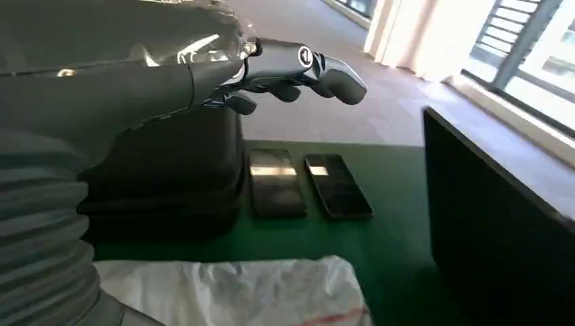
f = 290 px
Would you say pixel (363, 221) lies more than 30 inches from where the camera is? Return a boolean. False
